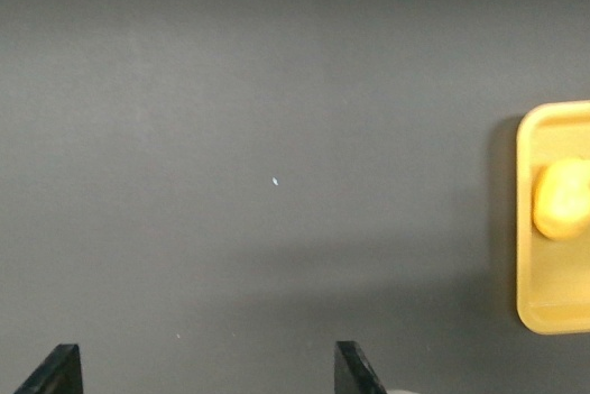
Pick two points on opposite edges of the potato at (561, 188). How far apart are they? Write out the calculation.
Actual size ≈ 8.8 cm
Endpoints: (561, 159), (561, 239)
Apparent size = 239 - 159 = 80 px
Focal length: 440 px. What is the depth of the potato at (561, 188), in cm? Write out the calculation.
Depth = focal length × actual size / apparent size = 440 × 8.8 / 80 = 48.4 cm
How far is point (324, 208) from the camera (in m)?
0.514
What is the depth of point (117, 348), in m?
0.532
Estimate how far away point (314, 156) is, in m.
0.507
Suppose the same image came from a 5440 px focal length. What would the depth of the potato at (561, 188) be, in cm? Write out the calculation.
Depth = focal length × actual size / apparent size = 5440 × 8.8 / 80 = 598.4 cm
